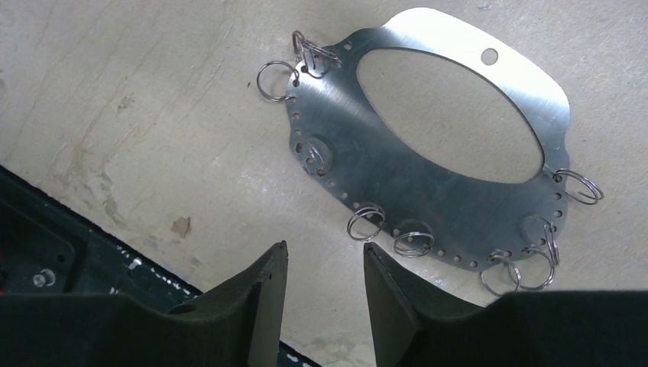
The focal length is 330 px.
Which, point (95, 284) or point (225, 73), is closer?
point (225, 73)

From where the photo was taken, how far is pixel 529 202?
0.183m

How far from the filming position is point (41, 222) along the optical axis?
240 millimetres

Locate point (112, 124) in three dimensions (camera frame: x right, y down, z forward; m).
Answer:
(-0.148, -0.043, 0.224)

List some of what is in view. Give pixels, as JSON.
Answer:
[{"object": "bare stretch btw split rings", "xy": [367, 222]}]

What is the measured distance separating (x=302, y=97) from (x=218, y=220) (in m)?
0.099

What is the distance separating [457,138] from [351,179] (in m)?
0.064

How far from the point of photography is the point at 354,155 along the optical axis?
19.7 centimetres

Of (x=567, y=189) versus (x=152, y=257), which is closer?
(x=567, y=189)

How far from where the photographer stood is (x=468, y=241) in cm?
19.3

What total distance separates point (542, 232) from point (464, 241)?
0.138ft

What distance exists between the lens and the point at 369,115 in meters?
0.192

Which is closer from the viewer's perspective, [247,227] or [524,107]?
[524,107]

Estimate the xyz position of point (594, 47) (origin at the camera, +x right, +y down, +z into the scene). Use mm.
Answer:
(134, -71, 165)

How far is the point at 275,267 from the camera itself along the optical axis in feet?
0.381

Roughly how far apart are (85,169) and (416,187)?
0.753ft

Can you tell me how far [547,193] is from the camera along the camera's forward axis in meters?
0.181

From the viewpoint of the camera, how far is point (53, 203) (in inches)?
9.66
